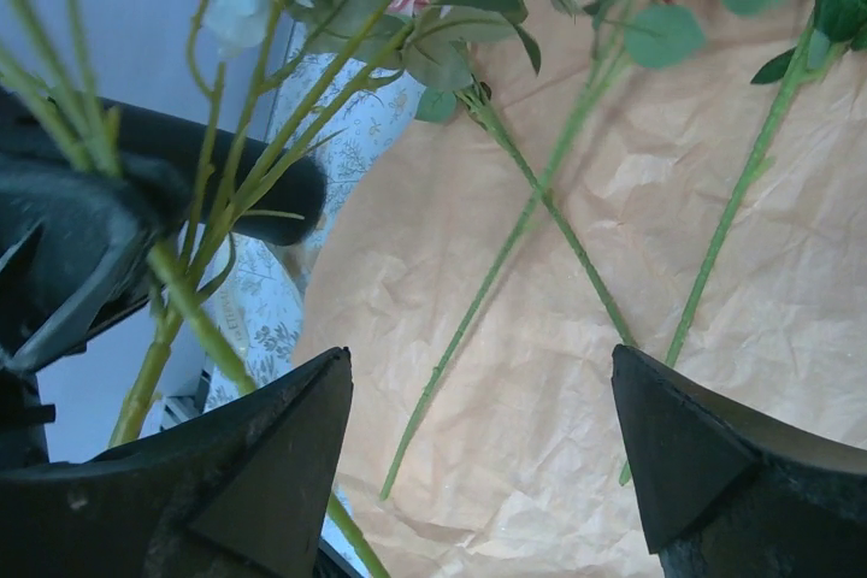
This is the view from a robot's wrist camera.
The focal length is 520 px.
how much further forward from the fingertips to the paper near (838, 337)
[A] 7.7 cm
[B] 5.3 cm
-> B
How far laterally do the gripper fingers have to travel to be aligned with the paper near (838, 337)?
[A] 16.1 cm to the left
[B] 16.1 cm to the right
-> B
